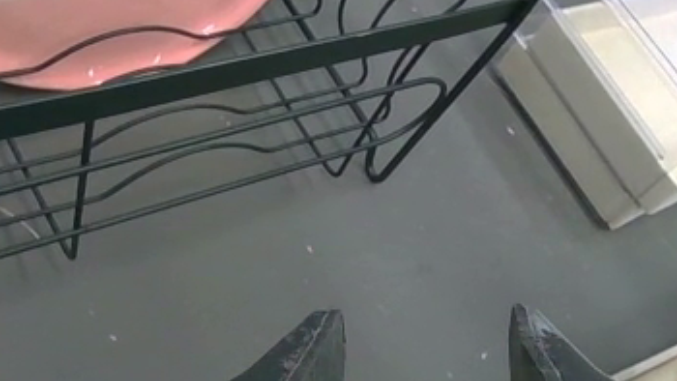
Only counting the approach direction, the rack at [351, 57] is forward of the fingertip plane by 13.6 cm.
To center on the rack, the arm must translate left.
